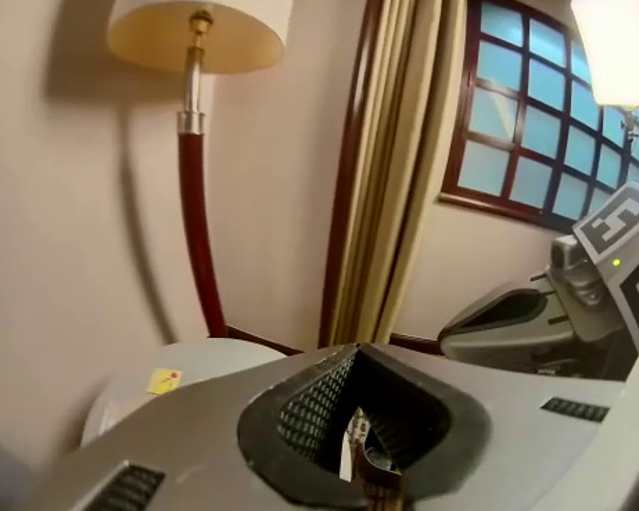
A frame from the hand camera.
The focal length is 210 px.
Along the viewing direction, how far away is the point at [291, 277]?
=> 86.6 centimeters
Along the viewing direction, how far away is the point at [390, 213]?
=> 65.3 centimeters
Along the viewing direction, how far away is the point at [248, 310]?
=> 103.1 centimeters
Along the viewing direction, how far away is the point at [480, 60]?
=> 51.7 centimeters
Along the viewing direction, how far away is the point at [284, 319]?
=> 97.6 centimeters
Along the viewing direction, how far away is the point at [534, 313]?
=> 9.9 centimeters
